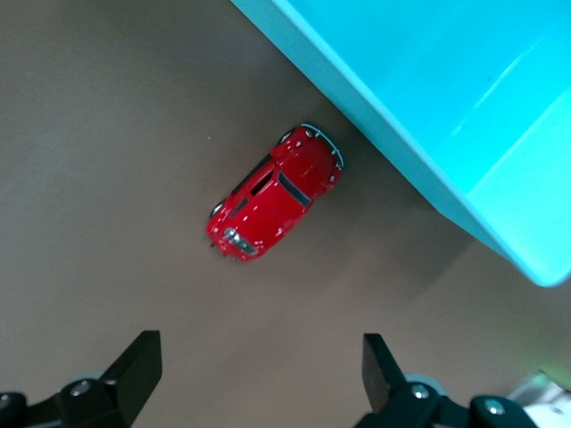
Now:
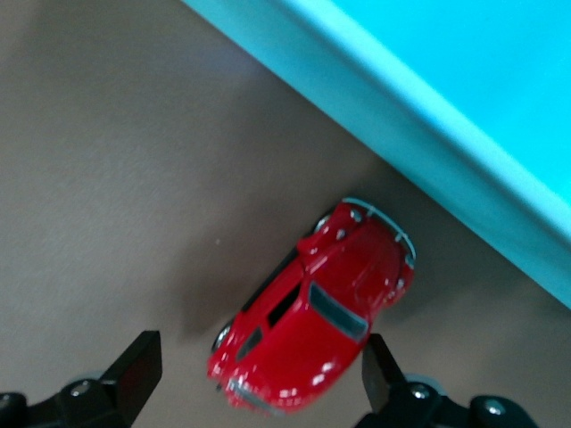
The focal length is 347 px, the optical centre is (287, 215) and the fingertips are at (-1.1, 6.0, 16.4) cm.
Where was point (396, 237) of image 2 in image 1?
[332, 151]
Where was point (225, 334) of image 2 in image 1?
[219, 207]
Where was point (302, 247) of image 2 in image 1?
[273, 152]
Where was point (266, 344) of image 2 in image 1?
[250, 206]
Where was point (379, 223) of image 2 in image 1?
[322, 141]
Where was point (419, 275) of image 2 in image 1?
[345, 179]
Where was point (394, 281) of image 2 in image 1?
[328, 176]
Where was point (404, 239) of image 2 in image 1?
[337, 153]
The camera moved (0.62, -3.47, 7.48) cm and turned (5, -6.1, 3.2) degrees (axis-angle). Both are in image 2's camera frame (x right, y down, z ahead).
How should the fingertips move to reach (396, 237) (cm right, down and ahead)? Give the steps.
Match in image 1: (332, 151)
Lens distortion: small
Corrected for the turn = (332, 151) rotated by (-5, 6.1, -3.2) degrees = (367, 178)
Parallax in y = 178 - 237 = -59 px
Pixels from centre = 178 - 215 = -37 px
Depth = (focal length * move down - pixels from centre * move ahead) / parallax = (347 * (-3.47) - (-37) * 7.48) / (-59) = (-1204.09 - (-276.76)) / (-59) = -927.33 / (-59) = 15.7 cm
Right of the camera = (x - centre x) * depth / focal length = (396 - 287) * 15.7 / 347 = 4.9 cm
Down from the camera = (y - centre y) * depth / focal length = (237 - 215) * 15.7 / 347 = 1.0 cm
Offset = (right, down, depth) - fingertips = (4.9, 1.0, 15.7) - (-1.1, 6.0, 16.4) = (6.0, -5.0, -0.7) cm
Is that point where the fingertips would close? no
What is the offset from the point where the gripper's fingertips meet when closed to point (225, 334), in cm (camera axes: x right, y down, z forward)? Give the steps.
Match in image 1: (219, 207)
Lens distortion: small
Corrected for the turn = (219, 207) rotated by (-5, 6.1, -3.2) degrees = (257, 240)
Parallax in y = 240 - 334 = -94 px
Pixels from centre = 240 - 215 = 25 px
Depth = (focal length * move down - pixels from centre * move ahead) / parallax = (347 * (-3.47) - 25 * 7.48) / (-94) = (-1204.09 - 187) / (-94) = -1391.09 / (-94) = 14.8 cm
Right of the camera = (x - centre x) * depth / focal length = (225 - 287) * 14.8 / 347 = -2.6 cm
Down from the camera = (y - centre y) * depth / focal length = (334 - 215) * 14.8 / 347 = 5.1 cm
Offset = (right, down, depth) - fingertips = (-2.6, 5.1, 14.8) - (-1.1, 6.0, 16.4) = (-1.5, -0.9, -1.6) cm
Is that point where the fingertips would close? maybe
